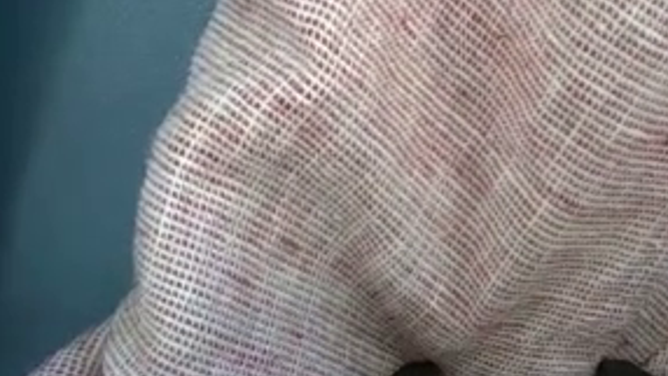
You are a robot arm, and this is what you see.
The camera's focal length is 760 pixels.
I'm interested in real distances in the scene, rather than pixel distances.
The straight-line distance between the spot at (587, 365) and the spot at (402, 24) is 5.1 cm.
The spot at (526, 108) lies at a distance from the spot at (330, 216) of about 2.6 cm.
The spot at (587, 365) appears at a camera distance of 9.8 cm.
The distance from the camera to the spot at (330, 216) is 9.2 cm.
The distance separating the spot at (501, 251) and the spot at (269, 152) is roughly 3.0 cm.
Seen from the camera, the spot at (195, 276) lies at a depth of 8.9 cm.
